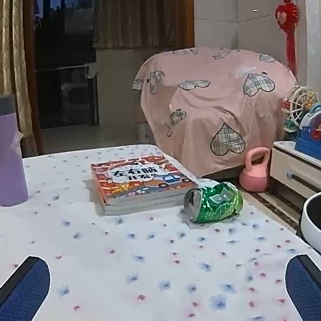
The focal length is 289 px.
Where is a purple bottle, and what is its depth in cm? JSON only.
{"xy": [3, 150], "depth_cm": 43.1}
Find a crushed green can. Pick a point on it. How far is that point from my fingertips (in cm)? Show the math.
Where the fingertips would meet: pixel (163, 250), depth ≈ 13.1 cm
Crushed green can: pixel (213, 201), depth ≈ 44.1 cm
Ahead = object depth - fingertip depth = 44.1 - 13.1 = 31.0 cm
Right of the fingertips ≈ 7.7 cm
Down from the fingertips ≈ 0.6 cm
Total distance = sqrt(ahead^2 + right^2 + down^2) = sqrt(31.0^2 + 7.7^2 + 0.6^2) = 31.9 cm
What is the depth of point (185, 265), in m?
0.33
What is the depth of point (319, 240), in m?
0.33
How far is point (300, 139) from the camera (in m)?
1.36
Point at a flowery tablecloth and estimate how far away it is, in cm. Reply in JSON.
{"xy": [131, 289], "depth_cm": 29.1}
